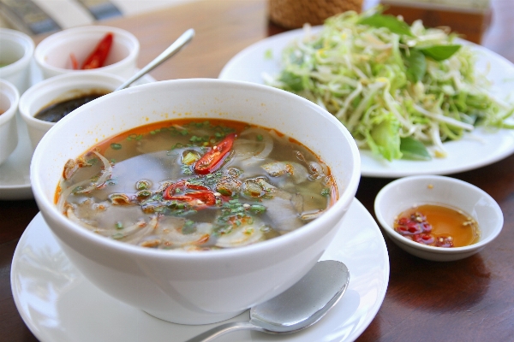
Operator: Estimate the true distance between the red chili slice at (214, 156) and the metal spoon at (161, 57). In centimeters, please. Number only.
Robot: 14.0
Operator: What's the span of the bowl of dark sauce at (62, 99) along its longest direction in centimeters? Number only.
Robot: 7.0
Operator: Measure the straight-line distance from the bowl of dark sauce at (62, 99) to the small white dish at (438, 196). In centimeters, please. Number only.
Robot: 25.9
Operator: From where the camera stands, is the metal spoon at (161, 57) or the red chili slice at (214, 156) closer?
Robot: red chili slice
